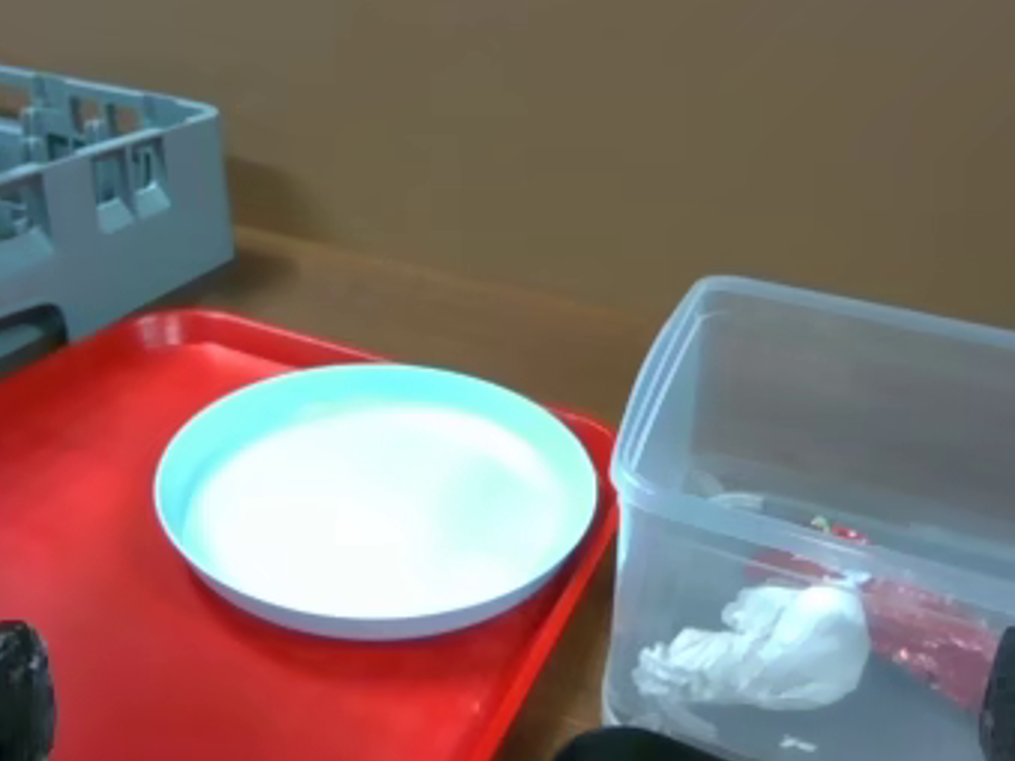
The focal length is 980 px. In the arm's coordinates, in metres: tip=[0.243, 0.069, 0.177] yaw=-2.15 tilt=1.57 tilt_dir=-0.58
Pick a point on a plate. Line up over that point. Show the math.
Plate: at (378, 498)
Going straight down, the gripper lands: below the picture
Offset right in the picture ≈ -0.047 m
Offset up in the picture ≈ 0.278 m
Picture right, in the arm's axes = (cos(yaw), sin(yaw)) = (cos(-2.15), sin(-2.15)) = (-0.547, -0.837)
Picture up, in the arm's axes = (-sin(yaw), cos(yaw)) = (0.837, -0.547)
Move = offset right × picture right + offset up × picture up = -0.047 × (-0.547, -0.837) + 0.278 × (0.837, -0.547) = (0.258, -0.113) m
Goal = tip + move = (0.243, 0.069) + (0.258, -0.113) = (0.501, -0.044) m
Distance to move = √(0.258² + (-0.113)²) = 0.282 m
Lined up to begin with (within 0.02 m)? 0.282 ≥ 0.02, so no
